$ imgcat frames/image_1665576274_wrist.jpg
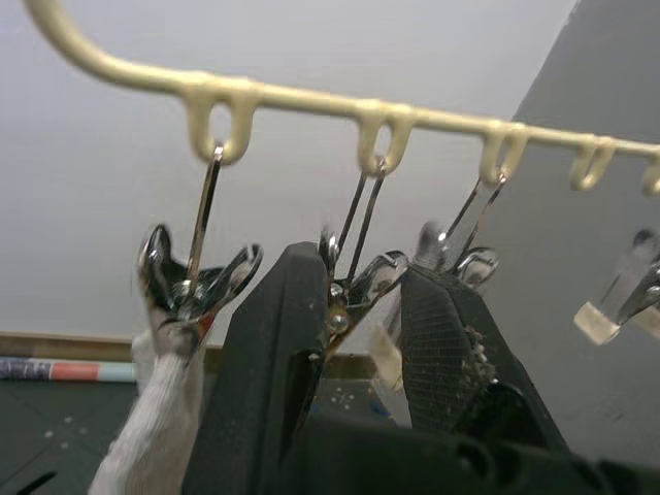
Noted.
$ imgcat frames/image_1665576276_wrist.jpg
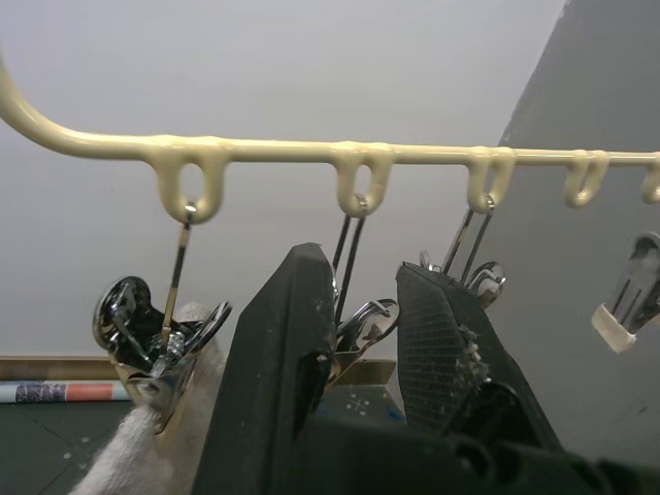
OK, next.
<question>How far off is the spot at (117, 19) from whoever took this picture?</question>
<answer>approximately 19.9 in</answer>
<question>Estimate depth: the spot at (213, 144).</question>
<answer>approximately 4.3 in</answer>
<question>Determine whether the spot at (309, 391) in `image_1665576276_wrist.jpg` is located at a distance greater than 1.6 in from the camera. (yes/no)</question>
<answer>yes</answer>
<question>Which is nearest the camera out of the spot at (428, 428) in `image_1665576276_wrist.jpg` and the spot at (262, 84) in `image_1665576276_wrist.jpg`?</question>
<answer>the spot at (428, 428) in `image_1665576276_wrist.jpg`</answer>
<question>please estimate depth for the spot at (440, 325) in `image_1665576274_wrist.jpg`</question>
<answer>approximately 3.0 in</answer>
